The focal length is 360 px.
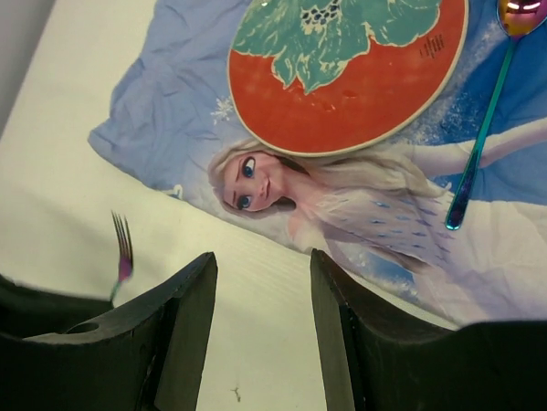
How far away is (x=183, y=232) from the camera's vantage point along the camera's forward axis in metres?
0.385

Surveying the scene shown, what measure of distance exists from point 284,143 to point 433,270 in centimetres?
15.9

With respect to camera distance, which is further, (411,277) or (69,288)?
(69,288)

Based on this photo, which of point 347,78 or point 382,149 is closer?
point 382,149

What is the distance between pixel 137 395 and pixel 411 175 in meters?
0.261

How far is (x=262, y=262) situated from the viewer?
335 mm

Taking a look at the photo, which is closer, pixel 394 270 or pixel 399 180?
pixel 394 270

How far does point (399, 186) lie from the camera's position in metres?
0.285

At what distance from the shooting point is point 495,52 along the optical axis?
26.8 cm

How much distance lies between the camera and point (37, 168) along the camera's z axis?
1.746 feet

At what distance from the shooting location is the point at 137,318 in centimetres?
8.1

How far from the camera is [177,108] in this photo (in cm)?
40.9

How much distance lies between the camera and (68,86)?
535mm

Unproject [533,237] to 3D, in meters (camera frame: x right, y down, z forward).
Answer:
(0.172, 0.021, 0.234)

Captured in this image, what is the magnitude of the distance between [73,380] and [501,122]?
296 mm

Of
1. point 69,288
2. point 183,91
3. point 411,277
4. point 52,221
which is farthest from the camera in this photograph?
point 52,221

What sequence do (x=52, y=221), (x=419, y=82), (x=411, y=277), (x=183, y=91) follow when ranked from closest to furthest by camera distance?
(x=411, y=277) < (x=419, y=82) < (x=183, y=91) < (x=52, y=221)

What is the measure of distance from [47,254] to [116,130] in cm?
20.0

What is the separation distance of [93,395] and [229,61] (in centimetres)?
35.6

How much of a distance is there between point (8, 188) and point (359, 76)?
0.550 m

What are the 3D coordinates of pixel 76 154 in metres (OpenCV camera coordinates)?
(-0.271, -0.070, 0.495)

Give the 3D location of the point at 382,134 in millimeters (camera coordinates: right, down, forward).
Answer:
(84, -54, 278)

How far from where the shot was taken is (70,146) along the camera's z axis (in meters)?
0.504
